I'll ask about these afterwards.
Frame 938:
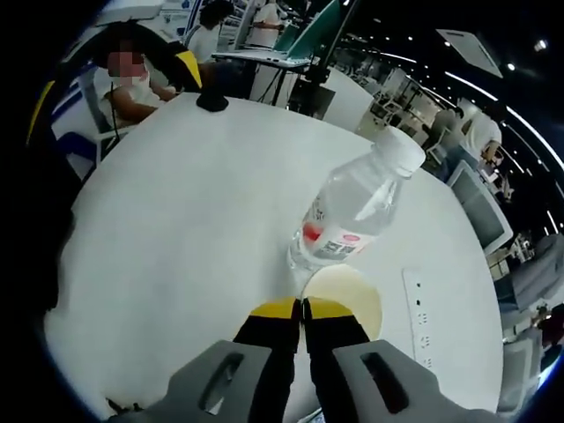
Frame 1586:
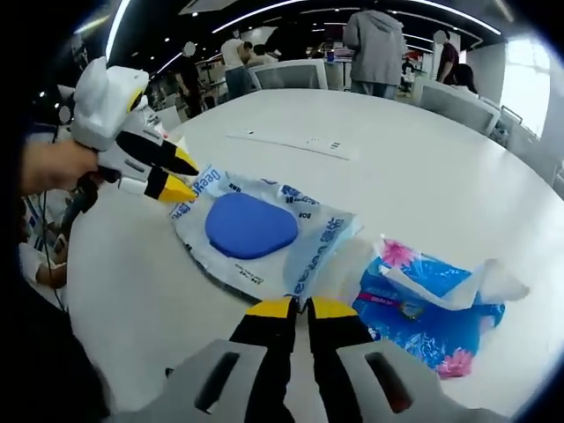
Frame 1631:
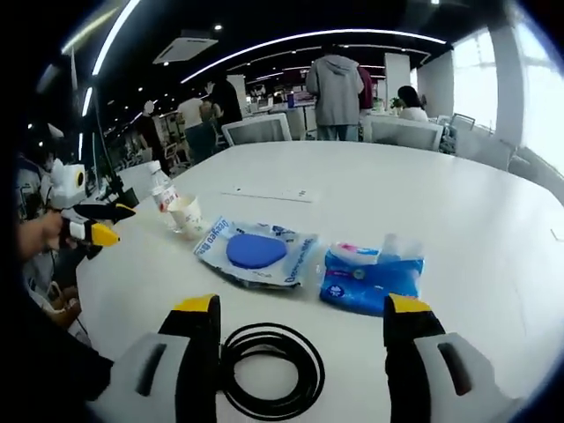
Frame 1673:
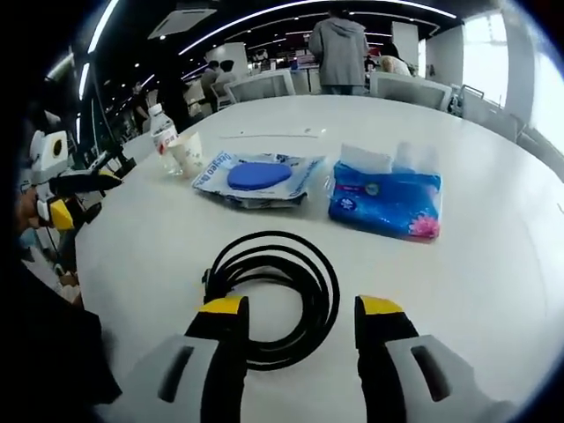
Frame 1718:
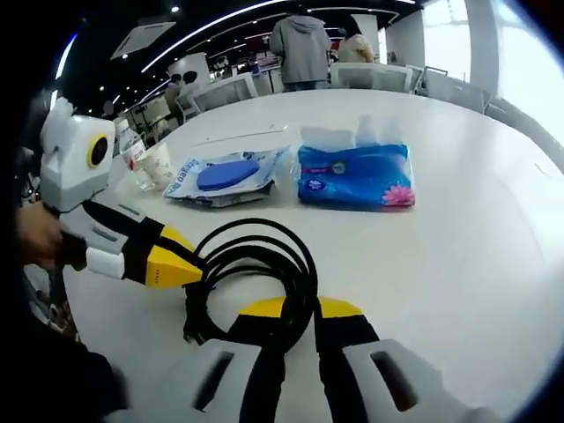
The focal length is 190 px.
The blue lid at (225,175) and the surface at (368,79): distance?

Approx. 92 centimeters

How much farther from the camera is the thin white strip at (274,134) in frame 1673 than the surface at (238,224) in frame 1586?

25 centimeters

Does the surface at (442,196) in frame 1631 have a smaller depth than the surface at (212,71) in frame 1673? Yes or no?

Yes

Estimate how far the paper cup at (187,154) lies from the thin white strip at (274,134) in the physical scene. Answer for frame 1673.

Approx. 23 centimeters

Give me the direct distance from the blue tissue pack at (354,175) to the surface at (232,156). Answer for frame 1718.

Approx. 23 centimeters

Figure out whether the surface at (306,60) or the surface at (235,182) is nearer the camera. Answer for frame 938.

The surface at (235,182)

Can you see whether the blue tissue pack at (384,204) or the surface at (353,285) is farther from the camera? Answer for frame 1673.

The blue tissue pack at (384,204)

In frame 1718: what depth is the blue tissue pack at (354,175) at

Approx. 21 centimeters

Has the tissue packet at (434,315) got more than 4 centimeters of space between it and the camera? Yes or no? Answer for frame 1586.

Yes

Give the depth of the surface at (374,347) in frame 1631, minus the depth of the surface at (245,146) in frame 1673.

-25 centimeters

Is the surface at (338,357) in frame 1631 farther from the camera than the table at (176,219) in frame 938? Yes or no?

No

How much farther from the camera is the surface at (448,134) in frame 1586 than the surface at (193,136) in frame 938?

8 centimeters

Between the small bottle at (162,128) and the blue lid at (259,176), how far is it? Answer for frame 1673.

Approx. 27 centimeters

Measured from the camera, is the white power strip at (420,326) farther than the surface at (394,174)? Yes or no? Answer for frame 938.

Yes

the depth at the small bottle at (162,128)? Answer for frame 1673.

Approx. 30 centimeters

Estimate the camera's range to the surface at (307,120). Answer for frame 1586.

Approx. 43 centimeters

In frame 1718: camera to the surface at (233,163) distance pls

Approx. 29 centimeters

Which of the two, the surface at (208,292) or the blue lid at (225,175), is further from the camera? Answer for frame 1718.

The blue lid at (225,175)

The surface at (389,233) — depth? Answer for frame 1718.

Approx. 17 centimeters

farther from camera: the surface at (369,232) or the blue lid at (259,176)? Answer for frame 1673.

The blue lid at (259,176)

